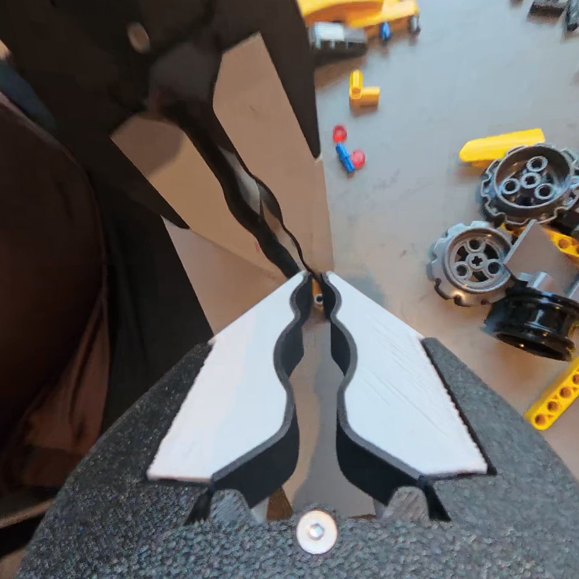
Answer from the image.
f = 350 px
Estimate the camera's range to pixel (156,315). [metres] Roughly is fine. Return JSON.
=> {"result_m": 0.30}
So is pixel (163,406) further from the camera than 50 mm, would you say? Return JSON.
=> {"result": true}
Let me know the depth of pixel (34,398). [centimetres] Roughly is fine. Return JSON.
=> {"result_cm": 29}
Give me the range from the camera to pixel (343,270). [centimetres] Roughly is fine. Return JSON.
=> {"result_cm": 18}
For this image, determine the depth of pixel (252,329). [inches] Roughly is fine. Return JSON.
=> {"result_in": 4}
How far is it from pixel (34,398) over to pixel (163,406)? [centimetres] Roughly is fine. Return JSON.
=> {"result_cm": 28}
